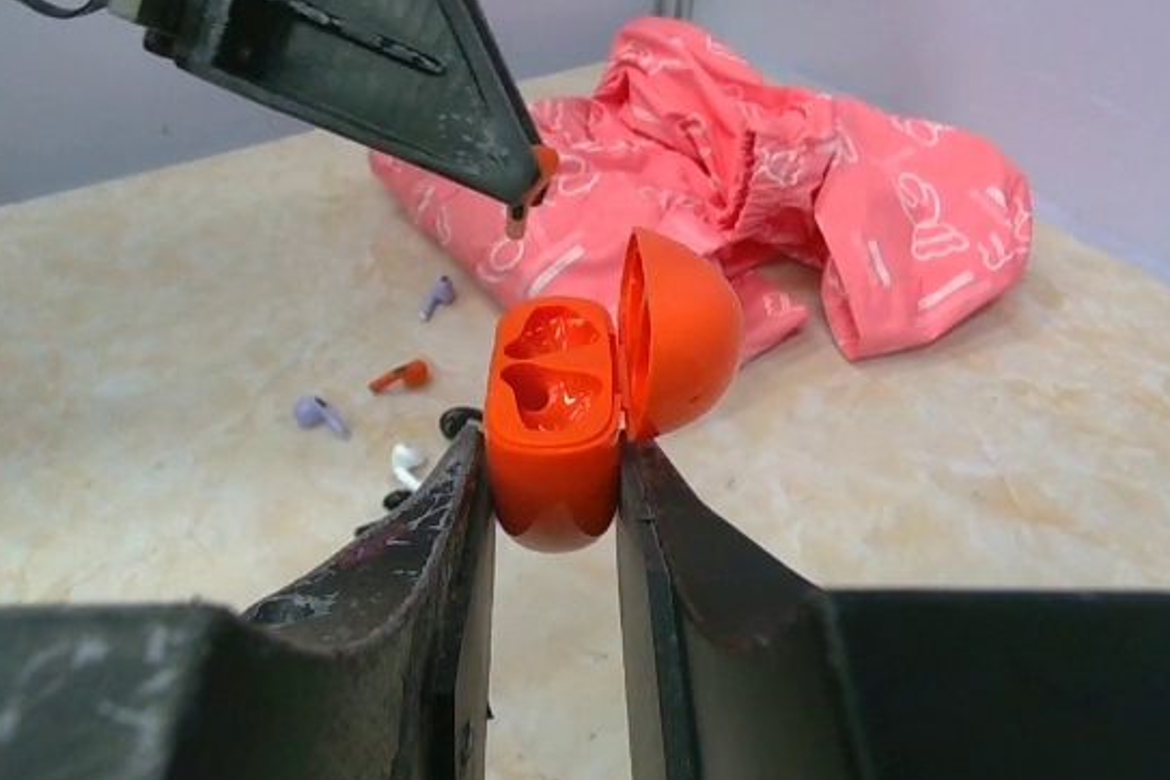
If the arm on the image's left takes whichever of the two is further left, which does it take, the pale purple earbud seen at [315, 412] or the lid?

the pale purple earbud

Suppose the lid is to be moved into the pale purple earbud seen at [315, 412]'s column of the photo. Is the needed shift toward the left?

yes

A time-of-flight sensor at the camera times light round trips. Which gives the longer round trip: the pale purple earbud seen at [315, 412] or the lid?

the pale purple earbud

